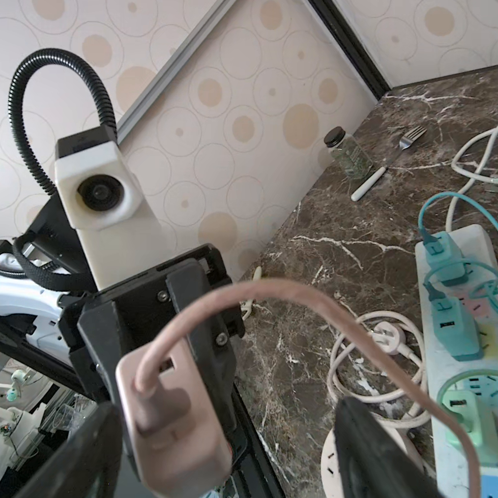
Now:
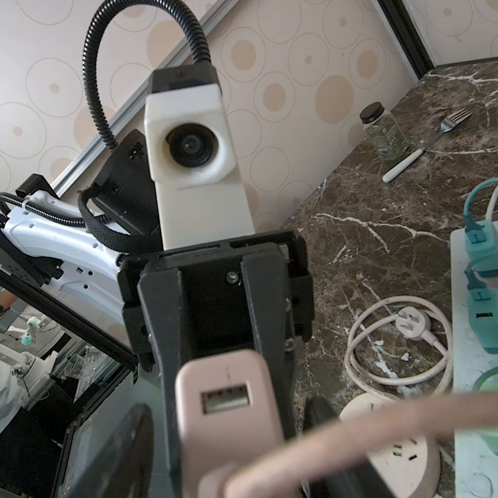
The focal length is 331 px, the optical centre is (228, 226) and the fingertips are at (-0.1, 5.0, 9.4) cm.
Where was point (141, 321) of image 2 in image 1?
[88, 358]
